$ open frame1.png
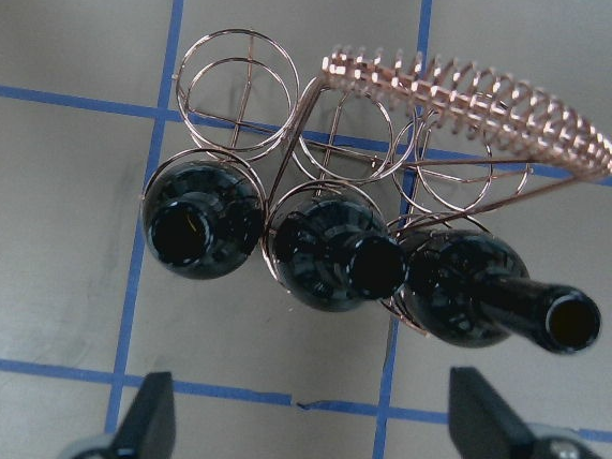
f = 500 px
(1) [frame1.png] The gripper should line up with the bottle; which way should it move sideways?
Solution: Right
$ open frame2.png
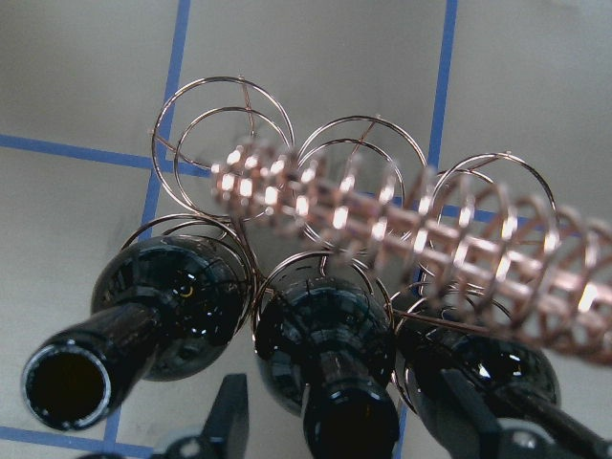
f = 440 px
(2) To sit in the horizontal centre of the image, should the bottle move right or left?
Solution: Right
